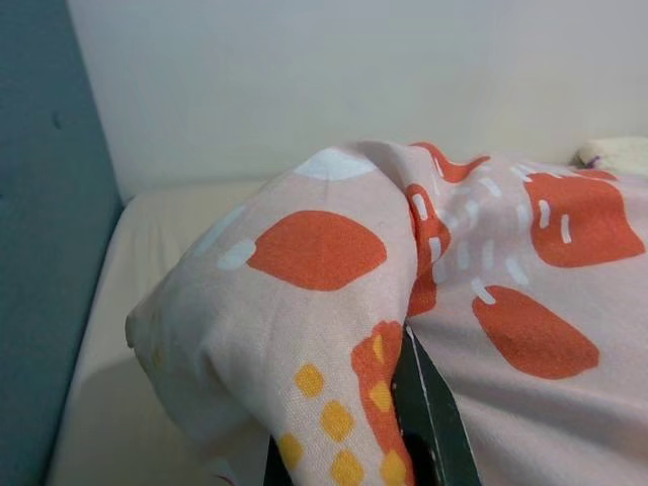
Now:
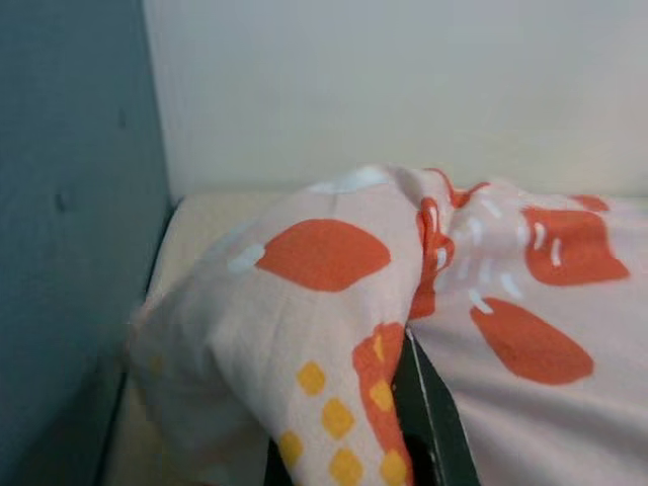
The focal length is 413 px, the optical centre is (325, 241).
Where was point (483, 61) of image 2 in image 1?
[430, 60]
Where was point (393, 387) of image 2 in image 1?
on the gripper
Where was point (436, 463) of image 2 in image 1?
on the gripper
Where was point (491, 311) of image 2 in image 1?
moved
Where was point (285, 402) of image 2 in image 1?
moved
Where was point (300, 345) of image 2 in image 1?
moved
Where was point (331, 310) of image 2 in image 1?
moved
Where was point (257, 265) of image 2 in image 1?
moved
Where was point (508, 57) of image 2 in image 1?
[453, 56]
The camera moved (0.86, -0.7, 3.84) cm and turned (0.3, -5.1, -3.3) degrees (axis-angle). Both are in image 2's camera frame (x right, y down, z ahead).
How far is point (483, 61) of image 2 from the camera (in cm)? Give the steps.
Same point in image 1: (430, 60)
Lens distortion: small
With the camera's turn undone = (430, 60) rotated by (-0.3, 5.1, 3.3) degrees = (480, 65)
Shift in y = 65 − 61 = 4 px, too small to triangulate
Depth ≈ 81.5 cm
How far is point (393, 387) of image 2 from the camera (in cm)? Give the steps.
Same point in image 1: it moves with the camera, so can't triangulate
Depth ≈ 7.5 cm
